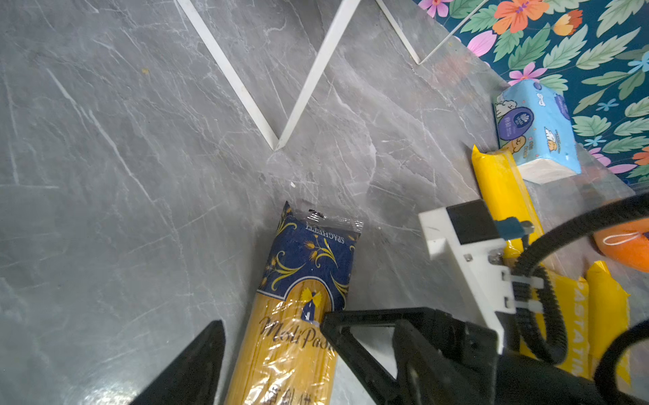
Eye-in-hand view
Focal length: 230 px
[request] The light-blue tissue pack near (532, 117) — real length, in centimetres? Roughly is fine. Number only.
[reply] 16
[request] Tell me the distance from the viewpoint to the light-blue tissue pack near (532, 117). Report lengths in centimetres. Roughly is fine. Number only.
[reply] 34
